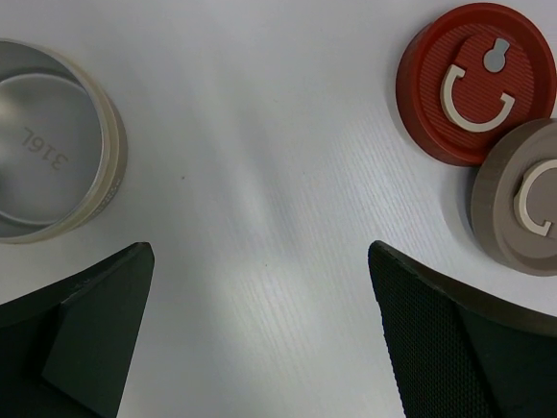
- After mirroring the image top-to-bottom, which would appear higher, the taupe lid at (x=515, y=185) or the red lid at (x=476, y=77)?
= the taupe lid
- If rows were numbered upward starting from the bottom edge, which of the taupe lid at (x=515, y=185) or the red lid at (x=476, y=77) would be in a higher-numbered row?
= the red lid
